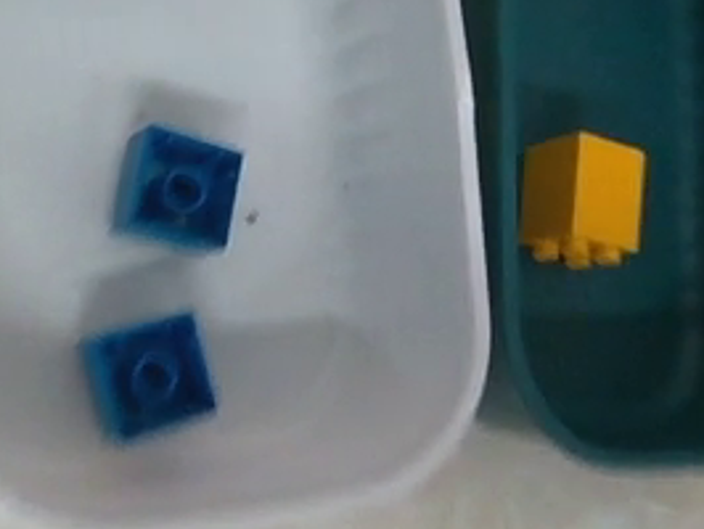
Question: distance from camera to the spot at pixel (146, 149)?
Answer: 0.307 meters

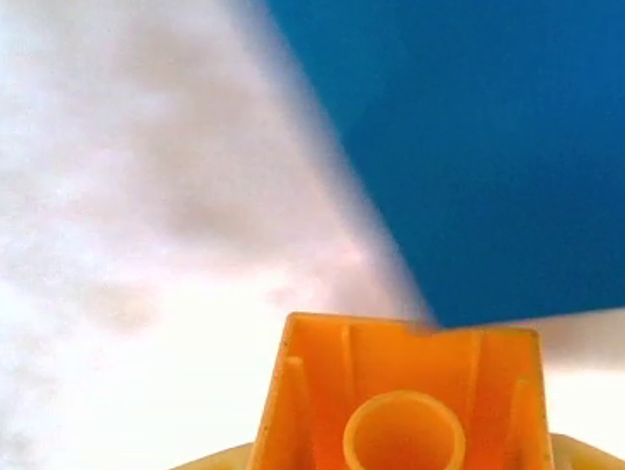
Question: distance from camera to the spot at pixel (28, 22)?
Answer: 0.117 meters

